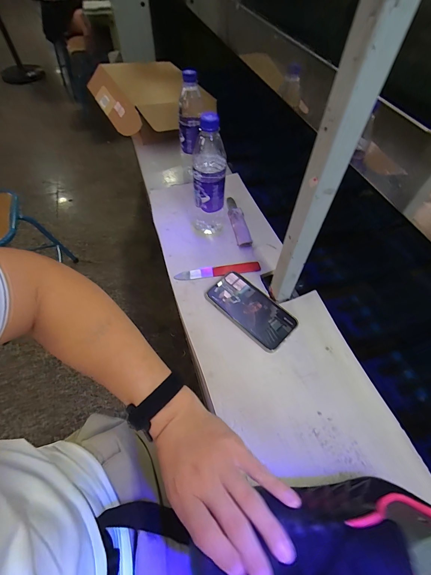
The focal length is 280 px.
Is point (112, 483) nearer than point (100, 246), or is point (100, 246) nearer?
point (112, 483)

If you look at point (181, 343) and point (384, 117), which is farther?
point (181, 343)

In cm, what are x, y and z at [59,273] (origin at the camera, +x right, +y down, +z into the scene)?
(-18.0, -1.6, 32.4)

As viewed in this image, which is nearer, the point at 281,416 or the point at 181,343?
the point at 281,416

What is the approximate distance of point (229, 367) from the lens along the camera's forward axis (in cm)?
44.7

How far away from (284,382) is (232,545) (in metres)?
0.237

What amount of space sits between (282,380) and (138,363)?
23.4 centimetres

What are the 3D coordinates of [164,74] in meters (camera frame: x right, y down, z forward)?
(-0.161, -0.672, 0.887)

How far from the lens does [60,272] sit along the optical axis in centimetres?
32.5

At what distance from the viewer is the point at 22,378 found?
1.137 metres

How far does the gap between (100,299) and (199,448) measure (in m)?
0.201

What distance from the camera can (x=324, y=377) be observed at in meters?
0.443

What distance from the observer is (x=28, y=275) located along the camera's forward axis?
299mm

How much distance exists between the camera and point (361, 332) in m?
0.570

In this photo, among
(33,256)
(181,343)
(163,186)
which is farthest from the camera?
(181,343)

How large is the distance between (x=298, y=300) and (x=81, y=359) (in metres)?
0.363

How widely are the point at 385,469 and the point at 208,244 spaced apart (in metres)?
0.466

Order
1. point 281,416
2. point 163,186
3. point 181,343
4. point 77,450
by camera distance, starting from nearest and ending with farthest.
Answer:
point 281,416
point 77,450
point 163,186
point 181,343

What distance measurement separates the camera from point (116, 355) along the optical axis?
1.054 ft

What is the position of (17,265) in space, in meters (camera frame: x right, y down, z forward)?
(-0.205, -0.022, 0.292)

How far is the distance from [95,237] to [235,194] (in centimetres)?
113.9

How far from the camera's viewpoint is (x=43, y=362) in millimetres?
1177

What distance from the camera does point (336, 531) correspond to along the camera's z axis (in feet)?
0.809
